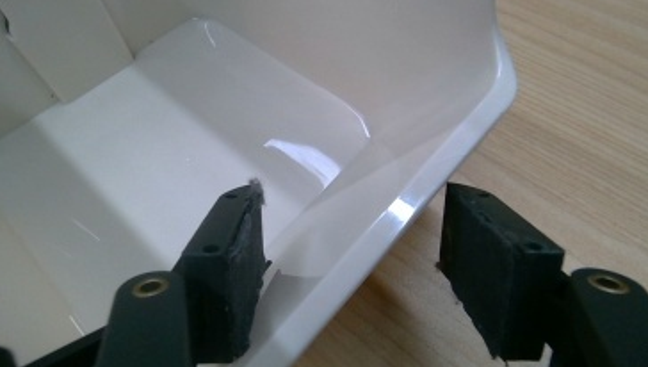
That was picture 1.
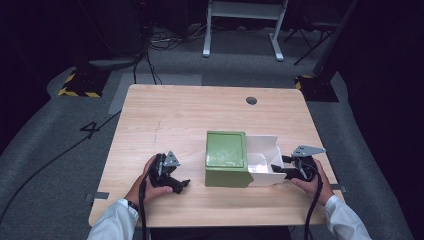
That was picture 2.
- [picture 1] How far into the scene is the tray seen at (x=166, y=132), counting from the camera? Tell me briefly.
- About 6.5 inches.
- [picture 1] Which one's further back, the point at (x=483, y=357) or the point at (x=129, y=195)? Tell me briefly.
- That's the point at (x=129, y=195).
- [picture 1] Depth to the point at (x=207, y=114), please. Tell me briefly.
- About 6.6 inches from the camera.
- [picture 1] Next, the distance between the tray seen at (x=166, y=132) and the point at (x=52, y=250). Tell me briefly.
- 2.4 inches or so.
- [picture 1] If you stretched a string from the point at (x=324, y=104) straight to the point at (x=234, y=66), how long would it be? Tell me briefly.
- Around 1.9 inches, point to point.
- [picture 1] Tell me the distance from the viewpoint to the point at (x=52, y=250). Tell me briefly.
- 5.1 inches from the camera.
